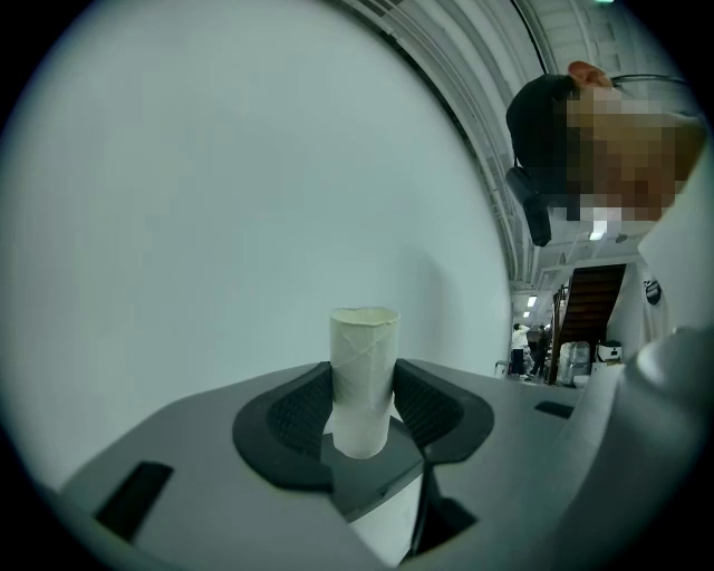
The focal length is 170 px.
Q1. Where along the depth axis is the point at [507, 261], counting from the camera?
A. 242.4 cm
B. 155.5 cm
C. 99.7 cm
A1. A

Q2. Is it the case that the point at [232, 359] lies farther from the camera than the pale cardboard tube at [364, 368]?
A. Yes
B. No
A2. A

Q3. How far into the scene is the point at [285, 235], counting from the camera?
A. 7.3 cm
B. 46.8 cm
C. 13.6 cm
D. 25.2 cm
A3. C

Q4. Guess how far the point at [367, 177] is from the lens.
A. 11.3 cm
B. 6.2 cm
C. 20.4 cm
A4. C

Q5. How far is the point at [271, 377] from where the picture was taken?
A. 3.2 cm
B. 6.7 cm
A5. B

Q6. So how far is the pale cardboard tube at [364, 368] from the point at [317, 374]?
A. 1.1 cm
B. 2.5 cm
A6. B

